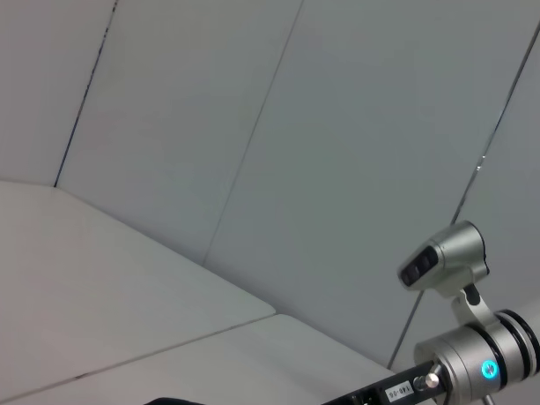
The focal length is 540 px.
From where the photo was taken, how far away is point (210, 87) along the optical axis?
3.369 ft

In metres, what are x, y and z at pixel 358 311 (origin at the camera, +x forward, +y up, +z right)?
(0.912, -0.184, 0.151)

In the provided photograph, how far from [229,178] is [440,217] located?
0.382 m

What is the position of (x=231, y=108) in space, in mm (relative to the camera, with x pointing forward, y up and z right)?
(1011, 176, -73)

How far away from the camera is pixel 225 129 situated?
3.329 ft

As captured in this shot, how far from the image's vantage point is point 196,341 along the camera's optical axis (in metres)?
0.686

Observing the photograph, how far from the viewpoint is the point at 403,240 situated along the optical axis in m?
0.889

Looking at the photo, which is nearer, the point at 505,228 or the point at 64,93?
the point at 505,228

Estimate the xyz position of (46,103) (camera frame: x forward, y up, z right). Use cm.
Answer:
(104.8, 19.2, -43.5)

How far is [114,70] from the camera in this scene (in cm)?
110.4

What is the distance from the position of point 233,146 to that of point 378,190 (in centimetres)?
28.2

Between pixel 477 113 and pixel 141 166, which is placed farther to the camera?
pixel 141 166

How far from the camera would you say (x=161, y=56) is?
1.066 meters

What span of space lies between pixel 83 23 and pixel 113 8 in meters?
0.079

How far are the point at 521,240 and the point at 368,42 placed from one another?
401 mm

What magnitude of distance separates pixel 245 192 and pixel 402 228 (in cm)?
29.1

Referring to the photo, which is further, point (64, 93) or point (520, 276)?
point (64, 93)

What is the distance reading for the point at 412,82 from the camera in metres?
0.890

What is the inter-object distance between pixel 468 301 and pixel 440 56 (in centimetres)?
49.4

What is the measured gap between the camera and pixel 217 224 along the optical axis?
101.7 cm

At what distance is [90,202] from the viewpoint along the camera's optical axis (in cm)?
112.1
